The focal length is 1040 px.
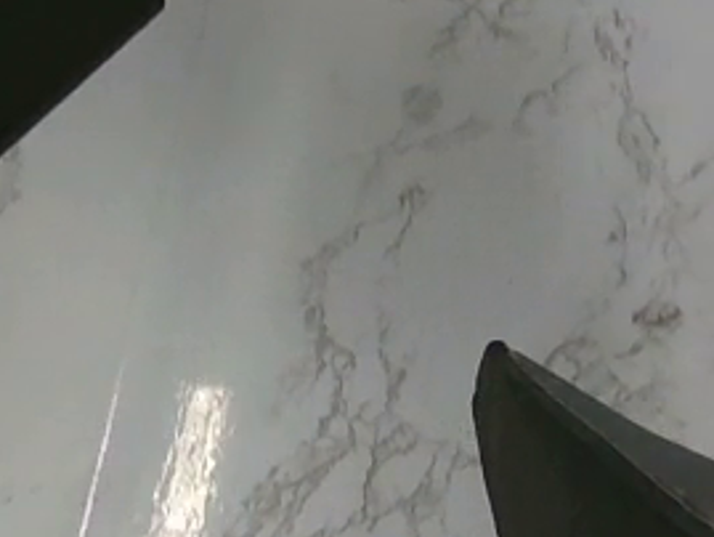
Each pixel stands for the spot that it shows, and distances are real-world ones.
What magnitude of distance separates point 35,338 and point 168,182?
70mm

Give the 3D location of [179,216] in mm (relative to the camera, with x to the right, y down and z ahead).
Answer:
(-60, -17, 343)

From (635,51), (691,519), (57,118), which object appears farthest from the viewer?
(57,118)

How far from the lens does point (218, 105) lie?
1.143ft

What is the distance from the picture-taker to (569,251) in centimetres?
32.0

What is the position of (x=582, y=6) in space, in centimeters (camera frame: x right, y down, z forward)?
(7.0, -8.2, 33.4)

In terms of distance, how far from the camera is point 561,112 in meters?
0.329

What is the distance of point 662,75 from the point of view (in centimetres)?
32.6

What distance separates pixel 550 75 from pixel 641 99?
28 mm

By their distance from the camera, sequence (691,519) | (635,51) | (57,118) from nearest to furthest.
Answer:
(691,519) → (635,51) → (57,118)

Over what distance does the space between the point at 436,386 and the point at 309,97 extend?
10.3 centimetres

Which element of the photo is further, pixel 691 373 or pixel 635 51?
pixel 635 51

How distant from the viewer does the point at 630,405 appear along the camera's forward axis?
1.015ft

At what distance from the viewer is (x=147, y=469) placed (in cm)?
32.8

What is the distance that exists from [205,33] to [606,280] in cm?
15.5

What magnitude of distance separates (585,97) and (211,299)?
0.436 ft

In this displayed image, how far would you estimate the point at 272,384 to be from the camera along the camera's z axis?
1.074 feet

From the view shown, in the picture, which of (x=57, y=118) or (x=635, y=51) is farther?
(x=57, y=118)

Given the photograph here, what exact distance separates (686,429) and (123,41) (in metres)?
0.211

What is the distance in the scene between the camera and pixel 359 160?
0.337m

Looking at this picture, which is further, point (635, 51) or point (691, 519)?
point (635, 51)

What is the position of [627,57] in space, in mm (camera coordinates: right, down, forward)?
(82, -65, 329)

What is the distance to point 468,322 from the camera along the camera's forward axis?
32.1 centimetres
